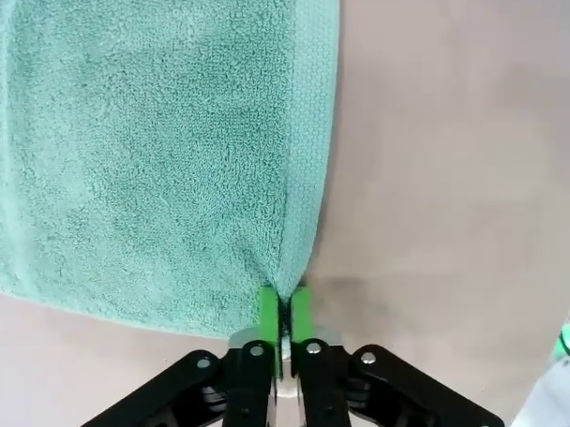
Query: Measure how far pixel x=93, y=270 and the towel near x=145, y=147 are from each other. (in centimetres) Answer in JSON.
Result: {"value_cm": 7.5}
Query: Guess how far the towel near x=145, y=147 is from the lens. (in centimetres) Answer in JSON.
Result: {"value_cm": 14.0}
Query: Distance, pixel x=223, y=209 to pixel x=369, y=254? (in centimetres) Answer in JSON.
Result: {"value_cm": 6.7}
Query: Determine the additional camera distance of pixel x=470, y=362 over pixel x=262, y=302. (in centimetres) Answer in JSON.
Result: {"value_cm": 2.3}
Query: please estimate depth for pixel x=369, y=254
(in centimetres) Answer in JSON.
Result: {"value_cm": 14.7}
